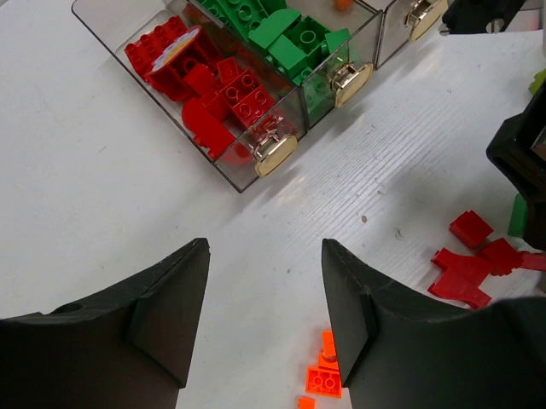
Estimate how far point (19, 280) lies from point (412, 89) in the physical scene. A rough figure will do. -> approximately 0.38 m
Tell me whether point (479, 43) is closer to the camera than point (67, 107). -> yes
Of point (19, 280) and point (278, 124), which lies nearer to the camera? -> point (278, 124)
what depth is point (439, 100) at
A rough figure will do. -> approximately 0.27 m
Distance of point (206, 299) from the lens? A rough figure will do. -> approximately 0.26 m
Tell me the distance from the camera to point (412, 89). A rough figure will do. -> approximately 0.28 m
What distance separates point (479, 43) from point (439, 100)? A rough figure will do. -> approximately 0.06 m
